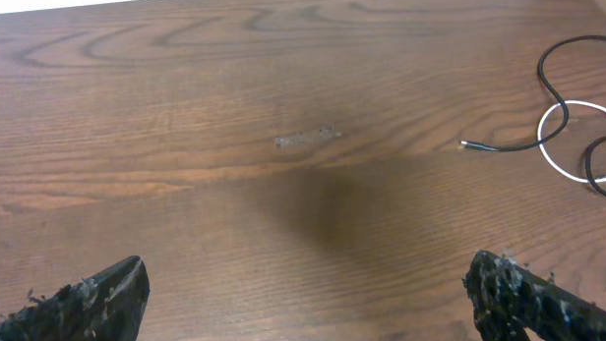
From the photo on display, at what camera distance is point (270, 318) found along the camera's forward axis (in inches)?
11.80

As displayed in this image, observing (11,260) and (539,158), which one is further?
(539,158)

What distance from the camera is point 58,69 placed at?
1.444ft

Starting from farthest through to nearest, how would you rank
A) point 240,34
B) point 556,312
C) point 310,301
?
point 240,34
point 310,301
point 556,312

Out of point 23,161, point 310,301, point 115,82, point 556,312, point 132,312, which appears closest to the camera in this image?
point 556,312

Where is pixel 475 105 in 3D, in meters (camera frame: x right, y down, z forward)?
(0.226, -0.085, 0.417)

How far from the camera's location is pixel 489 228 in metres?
0.341

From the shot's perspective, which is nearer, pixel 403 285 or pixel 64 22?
pixel 403 285

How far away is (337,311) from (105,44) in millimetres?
481

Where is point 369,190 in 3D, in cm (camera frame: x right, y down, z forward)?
(7.5, 2.2, 36.1)

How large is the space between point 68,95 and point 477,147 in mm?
530

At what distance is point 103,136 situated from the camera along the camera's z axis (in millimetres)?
391

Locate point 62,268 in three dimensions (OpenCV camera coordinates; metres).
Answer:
(-0.243, 0.100, 0.318)

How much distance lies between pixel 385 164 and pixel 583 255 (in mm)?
221

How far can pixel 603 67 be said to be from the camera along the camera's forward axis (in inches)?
17.70

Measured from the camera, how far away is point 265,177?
0.367m

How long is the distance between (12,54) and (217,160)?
0.360 m

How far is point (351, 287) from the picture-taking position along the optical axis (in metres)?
0.313

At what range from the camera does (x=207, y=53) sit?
1.495ft

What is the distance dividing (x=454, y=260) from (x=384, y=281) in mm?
77

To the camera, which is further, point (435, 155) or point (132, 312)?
point (435, 155)

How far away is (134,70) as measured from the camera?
0.441m

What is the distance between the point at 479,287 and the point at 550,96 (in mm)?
457
